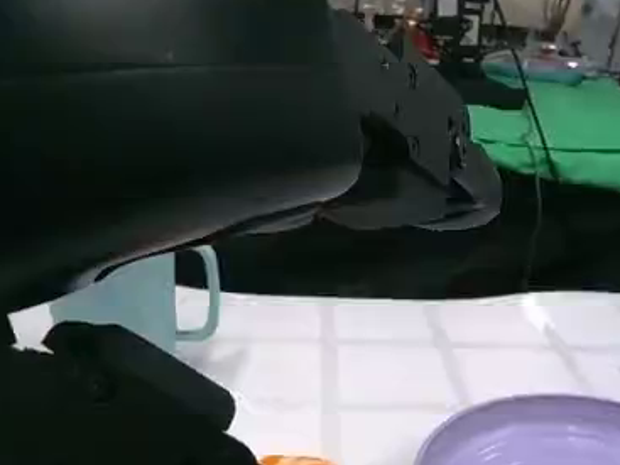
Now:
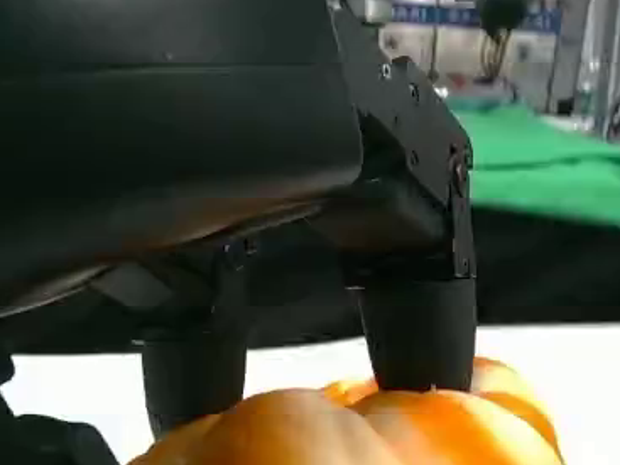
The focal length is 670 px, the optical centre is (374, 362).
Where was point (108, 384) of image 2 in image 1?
[323, 322]
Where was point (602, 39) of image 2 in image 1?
out of view
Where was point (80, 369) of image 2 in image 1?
[295, 309]
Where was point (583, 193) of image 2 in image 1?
out of view
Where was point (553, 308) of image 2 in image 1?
out of view
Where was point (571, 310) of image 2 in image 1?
out of view
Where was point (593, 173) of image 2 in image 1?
out of view
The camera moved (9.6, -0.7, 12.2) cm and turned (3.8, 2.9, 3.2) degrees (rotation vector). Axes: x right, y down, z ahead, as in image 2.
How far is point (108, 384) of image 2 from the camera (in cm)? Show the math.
In image 1: (323, 322)
Lens distortion: small
Without the rotation = (323, 322) rotated by (-3.8, -2.9, -3.2) degrees = (288, 370)
Shift in x = 288 - 108 = 180 px
Pixels from centre = 288 - 374 = -86 px
Depth = (focal length · move right - pixels from centre · move ahead) / shift = (670 · 9.6 - (-86) · 12.2) / 180 = (6432 - (-1049.2)) / 180 = 7481.2 / 180 = 41.6 cm
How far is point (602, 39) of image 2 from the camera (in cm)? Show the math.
In image 1: out of view, so can't triangulate
Estimated depth ≈ 119.8 cm
